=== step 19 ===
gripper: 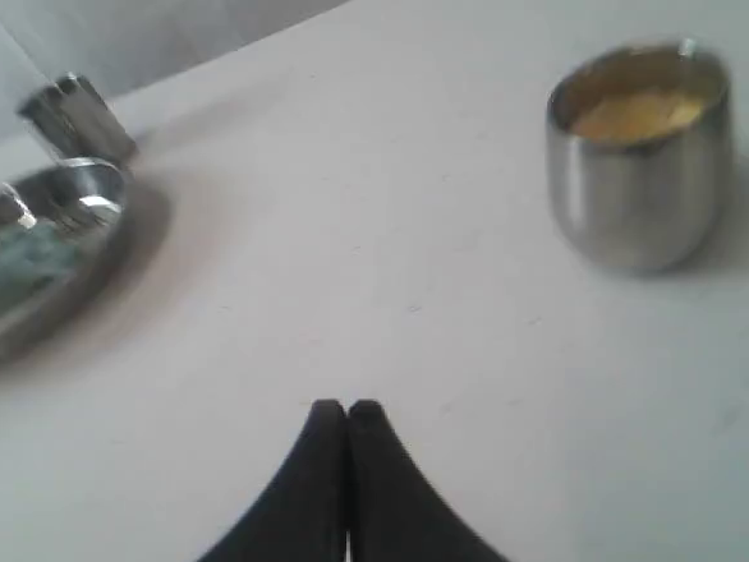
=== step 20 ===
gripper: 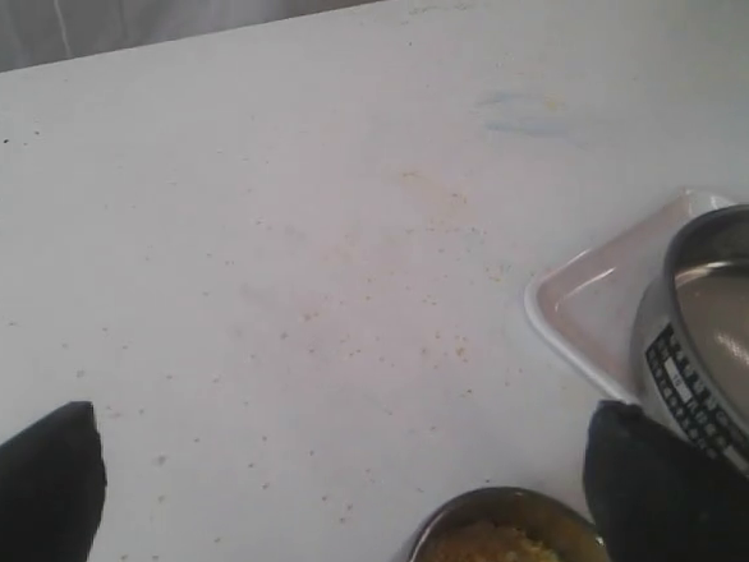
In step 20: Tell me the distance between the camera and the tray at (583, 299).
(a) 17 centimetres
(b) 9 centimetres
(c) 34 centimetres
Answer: c
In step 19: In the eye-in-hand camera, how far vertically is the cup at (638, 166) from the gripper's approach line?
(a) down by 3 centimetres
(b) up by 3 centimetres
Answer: b
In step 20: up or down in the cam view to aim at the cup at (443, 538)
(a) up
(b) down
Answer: b
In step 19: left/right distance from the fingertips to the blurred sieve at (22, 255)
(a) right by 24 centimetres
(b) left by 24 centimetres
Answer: b
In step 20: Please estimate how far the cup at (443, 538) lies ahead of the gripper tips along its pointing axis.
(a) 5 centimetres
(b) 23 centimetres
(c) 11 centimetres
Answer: a
